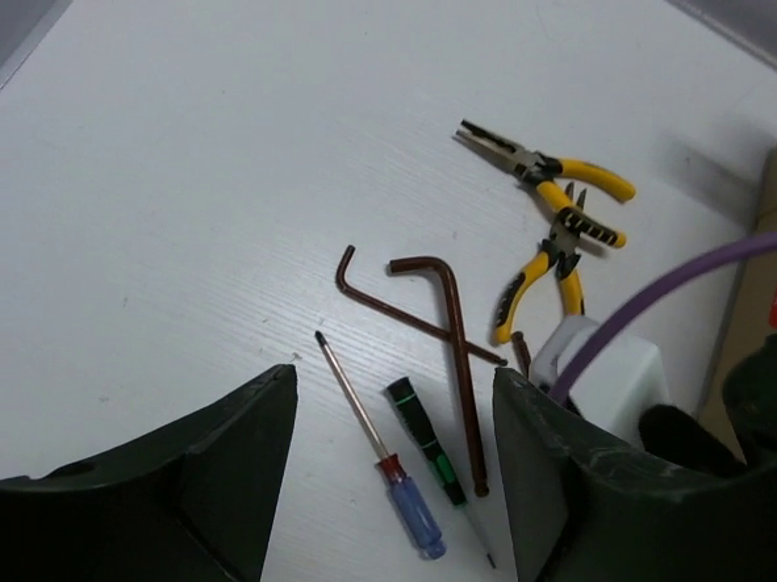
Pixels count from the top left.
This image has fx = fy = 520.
Input: Which half of the picture would contain the pliers at (535, 170), right or left, after a flip that keeps the left and right edges where they are? Format: JSON
Output: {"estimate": "right"}
Input: Which side of the black-and-green screwdriver at (401, 393) needs a block so the pliers at (535, 170) can't slide sideways into it, left or right, from the camera's view? Format: JSON
Output: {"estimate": "right"}
Input: In OpenGL-style texture coordinates with v = 0 at the bottom of the image, which has the greater v, the black-and-green screwdriver at (401, 393) or the pliers at (535, 170)? Format: JSON
Output: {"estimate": "the pliers"}
